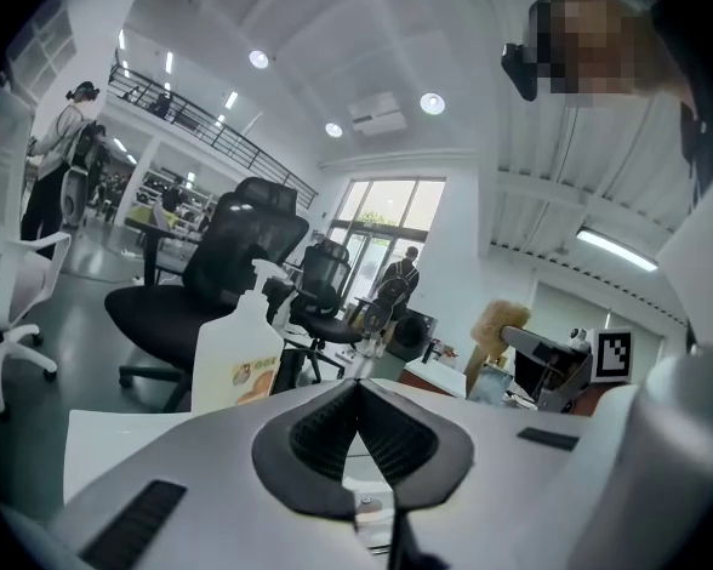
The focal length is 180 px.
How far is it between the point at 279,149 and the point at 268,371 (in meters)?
6.71

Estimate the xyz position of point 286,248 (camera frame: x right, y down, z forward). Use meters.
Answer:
(-0.360, -0.193, 0.904)

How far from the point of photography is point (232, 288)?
81.1 cm

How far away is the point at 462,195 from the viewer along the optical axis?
3589mm

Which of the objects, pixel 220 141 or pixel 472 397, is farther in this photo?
pixel 220 141

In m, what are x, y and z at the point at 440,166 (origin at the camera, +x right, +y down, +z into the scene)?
(2.170, -3.064, 4.032)

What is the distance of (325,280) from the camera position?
1.68 m

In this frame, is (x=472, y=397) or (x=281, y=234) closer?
(x=281, y=234)

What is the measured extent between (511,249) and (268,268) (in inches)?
161.73

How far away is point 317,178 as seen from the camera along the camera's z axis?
19.985ft

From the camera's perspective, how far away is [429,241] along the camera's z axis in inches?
150.30

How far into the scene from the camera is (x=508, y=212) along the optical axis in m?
2.09

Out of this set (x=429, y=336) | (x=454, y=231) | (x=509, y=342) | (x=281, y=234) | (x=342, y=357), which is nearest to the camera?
(x=509, y=342)

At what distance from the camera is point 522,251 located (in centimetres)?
272.5

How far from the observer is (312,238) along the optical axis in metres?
5.80

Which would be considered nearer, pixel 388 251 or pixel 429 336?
pixel 429 336

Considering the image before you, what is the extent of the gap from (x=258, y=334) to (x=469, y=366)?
12.066 ft

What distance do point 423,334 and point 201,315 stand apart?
2820 millimetres

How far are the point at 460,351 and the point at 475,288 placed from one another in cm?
122.8

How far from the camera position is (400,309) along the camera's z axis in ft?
7.89

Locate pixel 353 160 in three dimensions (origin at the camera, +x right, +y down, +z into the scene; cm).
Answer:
(-9.0, -388.2, 509.6)

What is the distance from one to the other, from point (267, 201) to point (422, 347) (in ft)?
9.22

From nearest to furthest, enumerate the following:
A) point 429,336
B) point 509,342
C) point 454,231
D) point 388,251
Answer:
1. point 509,342
2. point 429,336
3. point 454,231
4. point 388,251
